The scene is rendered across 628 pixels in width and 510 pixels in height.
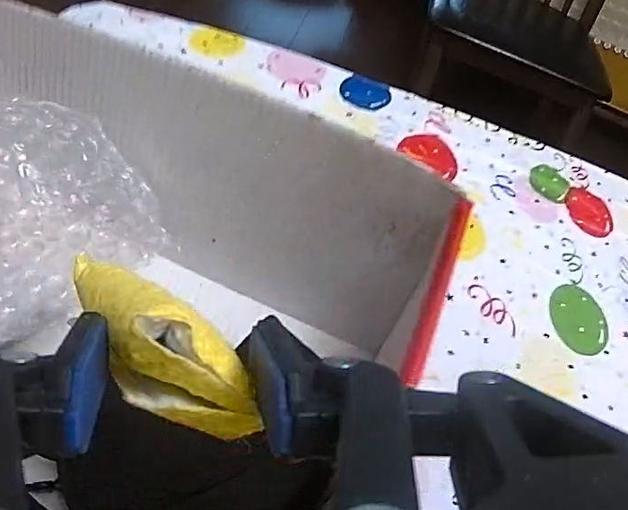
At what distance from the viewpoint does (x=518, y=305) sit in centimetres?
37.5

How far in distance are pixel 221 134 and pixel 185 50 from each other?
215 mm

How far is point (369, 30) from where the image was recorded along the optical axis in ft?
6.97

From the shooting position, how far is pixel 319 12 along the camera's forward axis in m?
2.13

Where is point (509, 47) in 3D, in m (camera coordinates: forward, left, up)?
(1.338, -0.427, 0.425)

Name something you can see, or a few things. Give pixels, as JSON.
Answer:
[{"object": "rolled yellow cloth", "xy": [170, 344]}]

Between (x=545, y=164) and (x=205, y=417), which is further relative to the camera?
(x=545, y=164)

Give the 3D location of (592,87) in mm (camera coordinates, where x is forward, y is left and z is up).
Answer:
(1314, -606, 334)

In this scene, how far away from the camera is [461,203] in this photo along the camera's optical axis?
0.827ft

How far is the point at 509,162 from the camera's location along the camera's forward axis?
46.5cm

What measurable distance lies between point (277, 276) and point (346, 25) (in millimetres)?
1945

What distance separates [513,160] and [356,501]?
43.7 cm

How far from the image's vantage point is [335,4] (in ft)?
7.20

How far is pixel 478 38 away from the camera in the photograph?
4.343 ft

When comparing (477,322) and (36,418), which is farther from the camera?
(477,322)

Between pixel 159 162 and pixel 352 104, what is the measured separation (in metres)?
0.20

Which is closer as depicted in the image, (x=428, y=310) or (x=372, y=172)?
(x=428, y=310)

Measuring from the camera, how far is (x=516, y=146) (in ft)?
1.58
